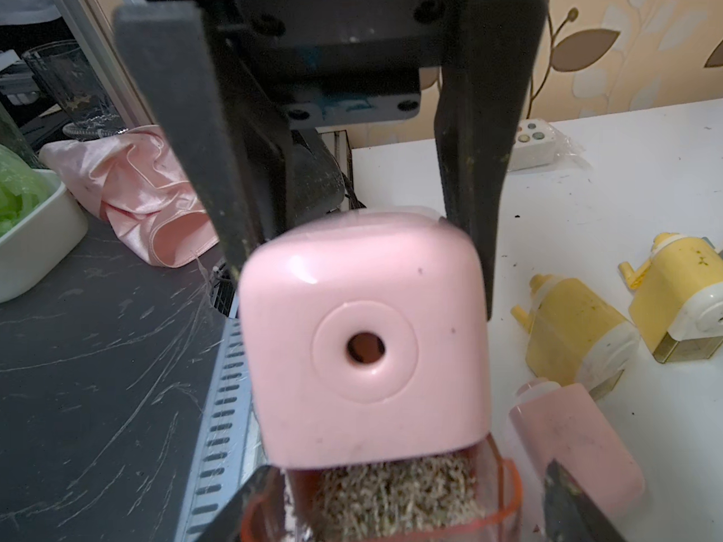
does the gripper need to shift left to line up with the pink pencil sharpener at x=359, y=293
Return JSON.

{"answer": true}

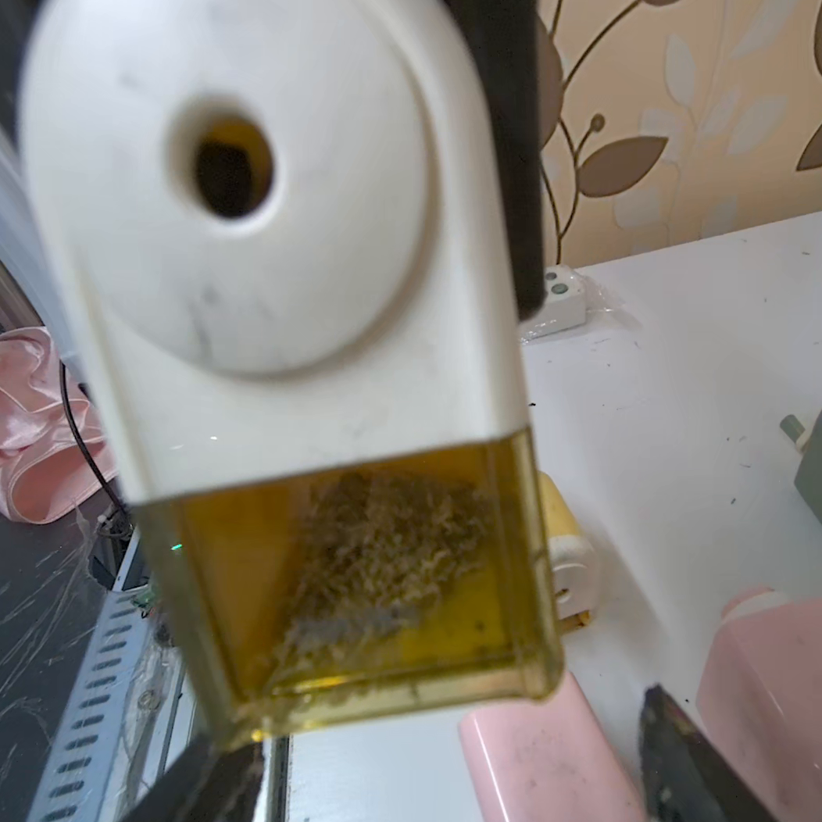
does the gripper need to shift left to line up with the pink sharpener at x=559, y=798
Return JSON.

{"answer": false}

